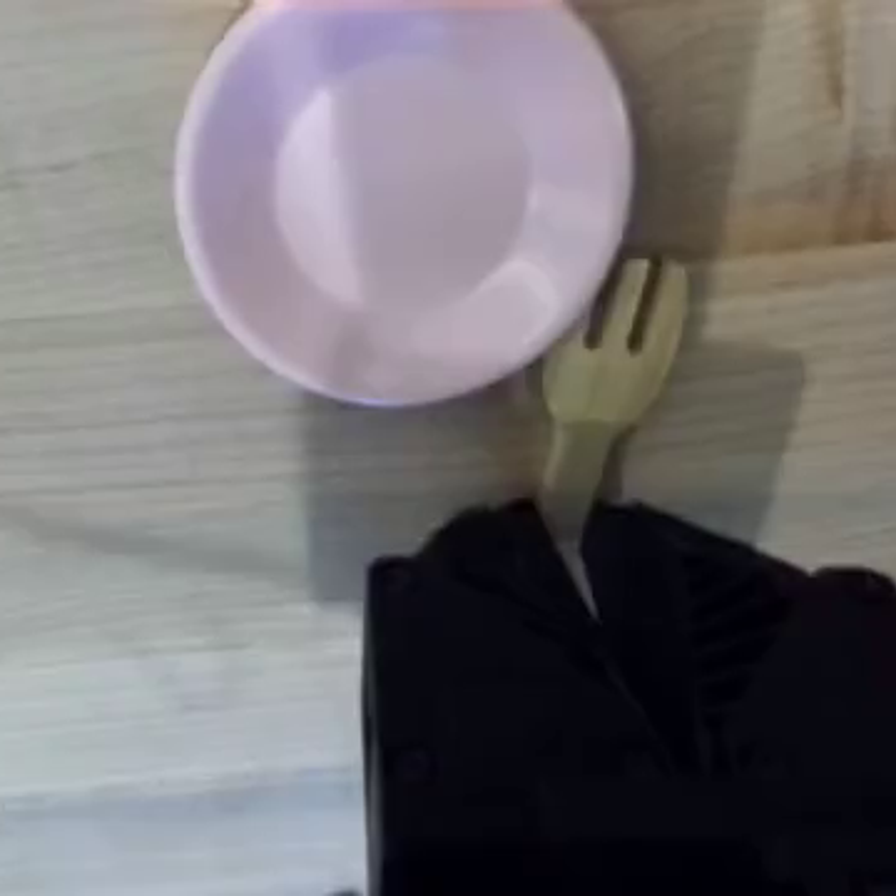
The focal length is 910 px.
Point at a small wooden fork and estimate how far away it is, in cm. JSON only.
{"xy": [613, 349], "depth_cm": 19.0}
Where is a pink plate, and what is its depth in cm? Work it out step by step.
Position in the image: (404, 202)
Edges: (175, 204), (628, 204)
Size in the image = 628 - 175 = 453 px
Real size ~ 7.9 cm
Depth = focal length * real size / size in the image = 910 * 7.9 / 453 = 15.9 cm
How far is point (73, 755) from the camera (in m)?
0.24
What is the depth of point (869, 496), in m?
0.21
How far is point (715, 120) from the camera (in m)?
0.16
